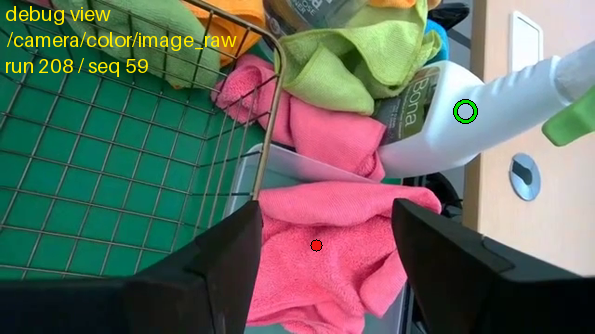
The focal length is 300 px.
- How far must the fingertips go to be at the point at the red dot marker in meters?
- It's 0.188 m.
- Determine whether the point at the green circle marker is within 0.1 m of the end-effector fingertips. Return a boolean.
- False
